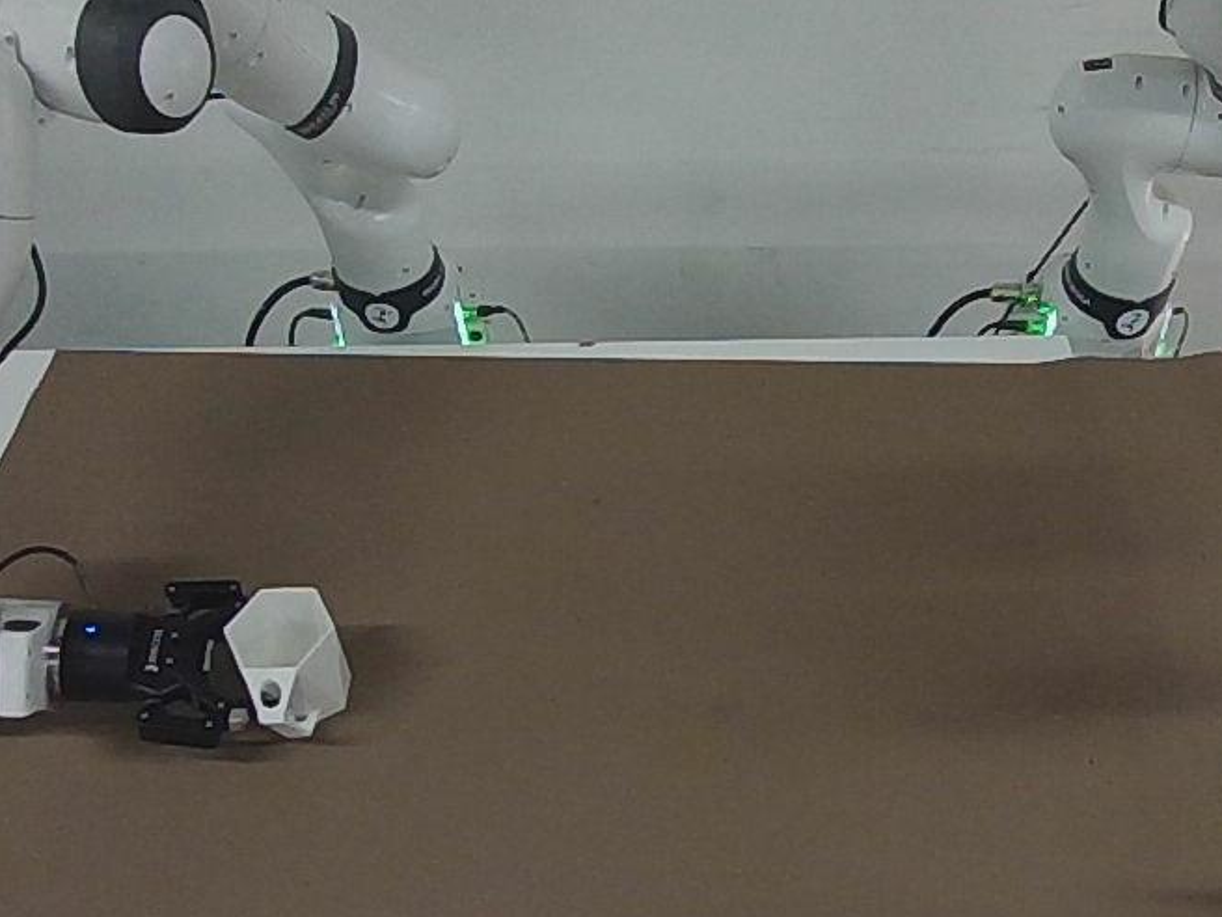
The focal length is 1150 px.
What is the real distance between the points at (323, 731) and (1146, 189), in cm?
95.3
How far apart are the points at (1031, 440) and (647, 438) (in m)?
0.397
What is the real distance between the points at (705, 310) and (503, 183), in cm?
40.4
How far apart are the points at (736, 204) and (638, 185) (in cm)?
16.1
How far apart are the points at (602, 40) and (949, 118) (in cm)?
51.6
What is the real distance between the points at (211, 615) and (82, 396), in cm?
41.9
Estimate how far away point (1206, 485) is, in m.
1.146
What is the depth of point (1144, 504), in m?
1.133
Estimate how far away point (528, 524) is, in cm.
110.8
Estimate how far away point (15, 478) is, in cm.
113.2
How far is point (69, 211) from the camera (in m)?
1.775
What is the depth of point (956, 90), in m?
1.667
